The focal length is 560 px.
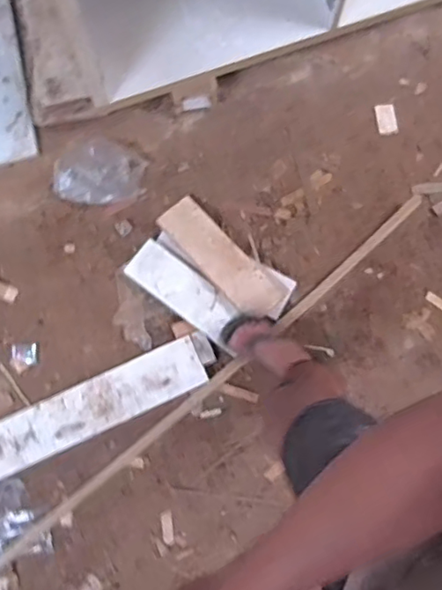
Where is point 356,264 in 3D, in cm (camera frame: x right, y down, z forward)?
(34.1, -7.9, 141.9)

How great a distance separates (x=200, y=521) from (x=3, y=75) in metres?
1.252

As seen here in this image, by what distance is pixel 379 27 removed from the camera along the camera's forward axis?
1523 mm

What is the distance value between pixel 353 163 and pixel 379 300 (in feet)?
1.268

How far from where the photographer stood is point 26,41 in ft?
4.962

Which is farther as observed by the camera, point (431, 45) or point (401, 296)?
point (431, 45)

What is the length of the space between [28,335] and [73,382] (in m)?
0.169

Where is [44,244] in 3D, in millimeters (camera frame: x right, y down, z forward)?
(-462, -135, 1474)

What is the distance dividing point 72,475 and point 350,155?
3.557 feet

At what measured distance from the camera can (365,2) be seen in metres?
1.568

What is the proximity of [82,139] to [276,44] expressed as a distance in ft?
1.854

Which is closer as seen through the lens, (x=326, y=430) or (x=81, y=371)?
(x=326, y=430)

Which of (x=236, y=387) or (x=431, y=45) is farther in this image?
(x=431, y=45)

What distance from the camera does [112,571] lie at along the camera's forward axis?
4.407ft

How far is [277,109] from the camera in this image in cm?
150.8

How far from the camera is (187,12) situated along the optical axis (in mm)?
1417

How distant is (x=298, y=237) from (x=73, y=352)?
64.6 centimetres

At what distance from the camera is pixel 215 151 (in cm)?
150.3

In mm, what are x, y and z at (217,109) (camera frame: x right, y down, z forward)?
(-8, -503, 1498)

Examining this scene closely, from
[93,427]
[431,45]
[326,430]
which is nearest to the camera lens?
[326,430]

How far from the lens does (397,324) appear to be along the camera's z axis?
4.578 ft

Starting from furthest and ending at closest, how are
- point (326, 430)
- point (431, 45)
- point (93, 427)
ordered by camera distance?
point (431, 45), point (93, 427), point (326, 430)

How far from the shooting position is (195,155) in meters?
1.495
